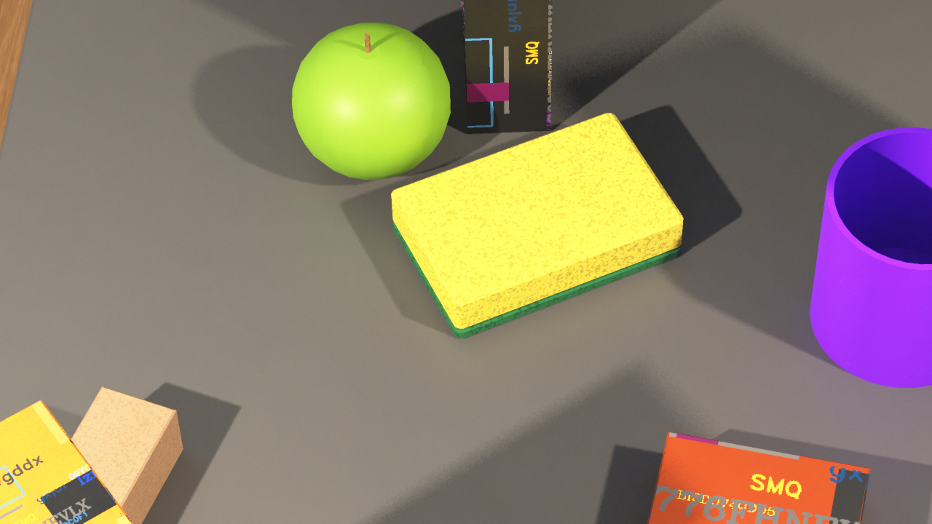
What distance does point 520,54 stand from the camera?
1.20m

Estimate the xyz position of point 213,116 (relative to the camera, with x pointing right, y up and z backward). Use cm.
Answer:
(-11.7, 6.8, -124.7)

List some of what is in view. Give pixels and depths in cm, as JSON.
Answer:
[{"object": "sponge", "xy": [536, 224], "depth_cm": 117.0}]

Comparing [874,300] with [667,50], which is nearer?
[874,300]

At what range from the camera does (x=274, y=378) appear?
45.41 inches

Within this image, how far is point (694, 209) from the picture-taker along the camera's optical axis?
120.8 cm

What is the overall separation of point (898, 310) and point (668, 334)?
110 mm

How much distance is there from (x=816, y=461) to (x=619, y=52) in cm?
26.2

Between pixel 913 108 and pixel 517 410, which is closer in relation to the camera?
pixel 517 410

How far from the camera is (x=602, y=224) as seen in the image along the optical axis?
1169 millimetres

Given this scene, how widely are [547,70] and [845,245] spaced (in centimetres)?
18.0

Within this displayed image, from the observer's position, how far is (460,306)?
1.15 metres

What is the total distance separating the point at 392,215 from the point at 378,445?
0.12 meters

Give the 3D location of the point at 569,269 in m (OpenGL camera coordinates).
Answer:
(0.045, -0.003, -1.160)

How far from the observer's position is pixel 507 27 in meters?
1.18

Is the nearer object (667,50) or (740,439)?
(740,439)

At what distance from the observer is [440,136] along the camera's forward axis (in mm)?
1203

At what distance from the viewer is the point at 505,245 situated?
3.815 feet
